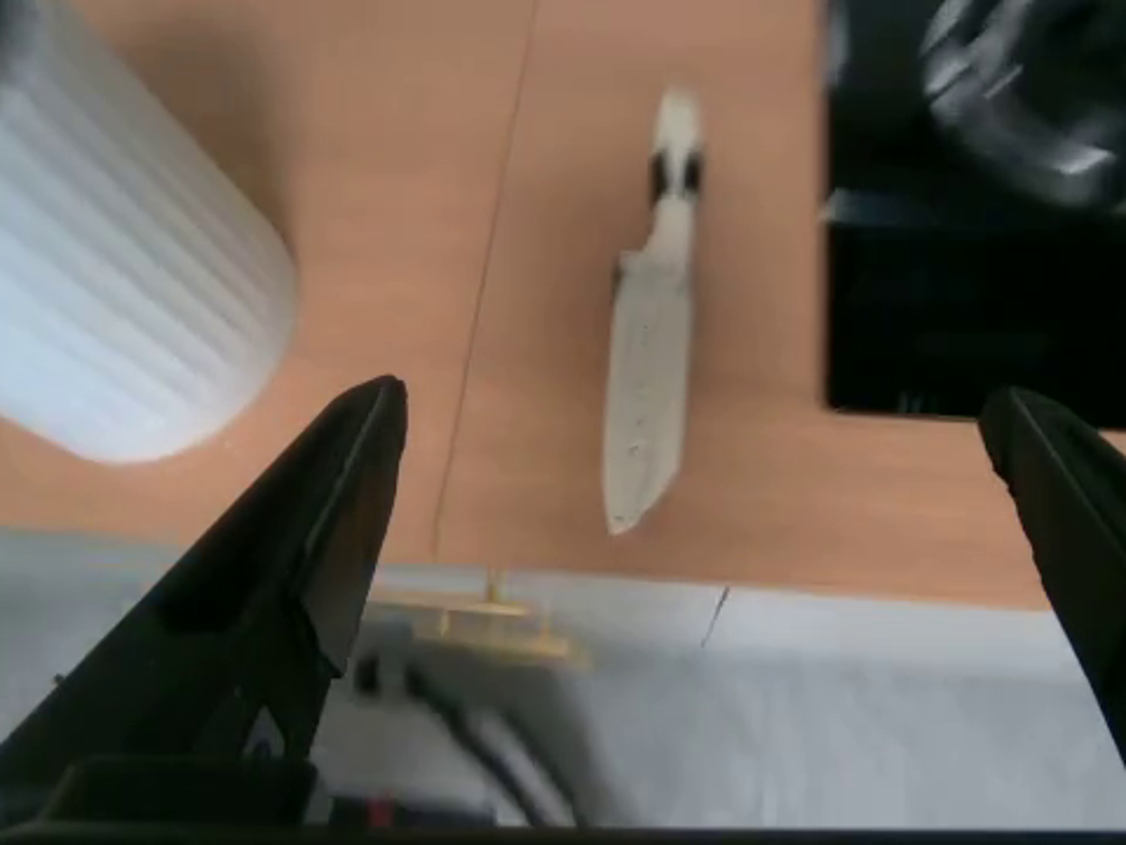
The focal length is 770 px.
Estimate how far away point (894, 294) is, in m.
0.44
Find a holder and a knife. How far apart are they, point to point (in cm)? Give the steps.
Holder: pixel (73, 259), depth: about 28.1 cm
Knife: pixel (648, 353), depth: about 41.4 cm
Offset across the image: about 21.4 cm
Depth offset = 41.4 - 28.1 = 13.3 cm
Distance = sqrt(offset across the image^2 + depth offset^2) = sqrt(21.4^2 + 13.3^2) = 25.2 cm
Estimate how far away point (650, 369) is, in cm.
41.0
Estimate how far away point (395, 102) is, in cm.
49.5
